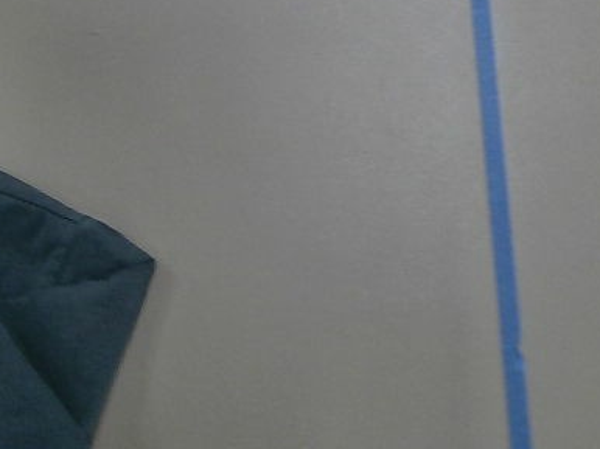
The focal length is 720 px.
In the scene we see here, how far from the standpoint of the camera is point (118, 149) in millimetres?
388

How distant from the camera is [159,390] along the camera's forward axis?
0.35 metres

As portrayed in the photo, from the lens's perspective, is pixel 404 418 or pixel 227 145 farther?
pixel 227 145

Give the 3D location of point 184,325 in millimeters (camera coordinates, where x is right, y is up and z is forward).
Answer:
(-58, -51, 358)

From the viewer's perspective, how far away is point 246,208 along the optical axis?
37.3 cm

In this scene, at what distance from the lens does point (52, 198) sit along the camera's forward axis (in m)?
0.38

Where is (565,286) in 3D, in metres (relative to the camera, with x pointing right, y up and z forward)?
(0.128, -0.030, 0.351)

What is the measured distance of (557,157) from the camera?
370 mm

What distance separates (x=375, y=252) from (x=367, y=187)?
0.04 metres

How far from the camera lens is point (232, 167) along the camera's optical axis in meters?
0.38

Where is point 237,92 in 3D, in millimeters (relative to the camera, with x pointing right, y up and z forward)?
(-34, 72, 393)

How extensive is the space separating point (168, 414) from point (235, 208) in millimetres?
109

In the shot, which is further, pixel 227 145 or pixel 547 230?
pixel 227 145

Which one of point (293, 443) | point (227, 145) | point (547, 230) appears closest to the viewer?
point (293, 443)

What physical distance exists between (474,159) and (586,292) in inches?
3.36

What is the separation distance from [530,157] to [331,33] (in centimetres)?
12.6

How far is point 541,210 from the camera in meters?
0.36

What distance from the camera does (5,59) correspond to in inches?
16.05

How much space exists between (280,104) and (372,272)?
0.10 meters

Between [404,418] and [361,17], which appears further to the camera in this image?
[361,17]

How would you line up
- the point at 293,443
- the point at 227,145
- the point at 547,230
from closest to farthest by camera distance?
the point at 293,443, the point at 547,230, the point at 227,145

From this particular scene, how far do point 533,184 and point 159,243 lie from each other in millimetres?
193

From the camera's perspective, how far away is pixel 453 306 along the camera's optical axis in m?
0.35
